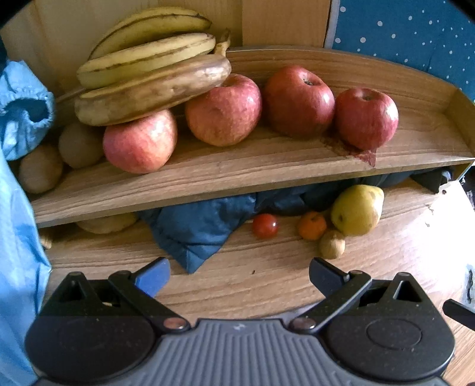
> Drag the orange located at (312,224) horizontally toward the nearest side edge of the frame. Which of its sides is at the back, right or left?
left
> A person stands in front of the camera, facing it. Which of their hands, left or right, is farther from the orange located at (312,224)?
right
